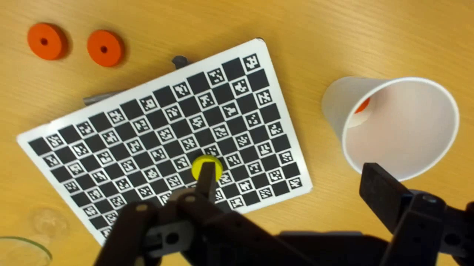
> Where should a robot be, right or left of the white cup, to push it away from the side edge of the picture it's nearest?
right
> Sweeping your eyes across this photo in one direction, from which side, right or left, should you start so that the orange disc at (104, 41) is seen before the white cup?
left
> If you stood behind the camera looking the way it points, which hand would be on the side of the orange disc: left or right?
left
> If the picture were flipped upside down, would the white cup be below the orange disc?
no
